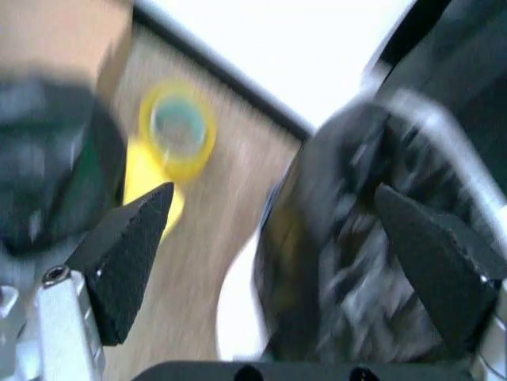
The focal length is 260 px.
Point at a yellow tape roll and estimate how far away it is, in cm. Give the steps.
Pixel: (182, 168)
Opposite edges: (152, 148), (208, 107)
Apparent size = √((208 - 152)² + (148 - 107)²) = 69 px
Physical size ≈ 11.1 cm
Depth = focal length · physical size / apparent size = 260 · 11.1 / 69 = 41.8 cm
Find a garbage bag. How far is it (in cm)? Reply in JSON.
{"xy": [62, 147], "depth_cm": 25.7}
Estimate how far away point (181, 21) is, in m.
0.452
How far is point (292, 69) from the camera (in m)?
0.454
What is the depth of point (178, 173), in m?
0.407
